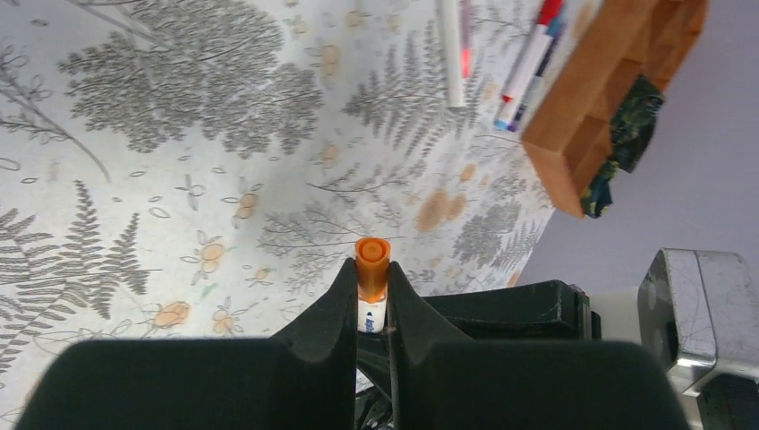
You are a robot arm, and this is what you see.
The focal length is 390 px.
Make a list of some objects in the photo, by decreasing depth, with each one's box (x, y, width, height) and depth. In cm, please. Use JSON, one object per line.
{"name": "brown wooden box", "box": [523, 0, 185, 218], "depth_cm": 40.7}
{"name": "white marker", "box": [495, 24, 58, 106], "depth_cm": 35.1}
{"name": "white marker", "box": [441, 0, 24, 108], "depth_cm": 26.1}

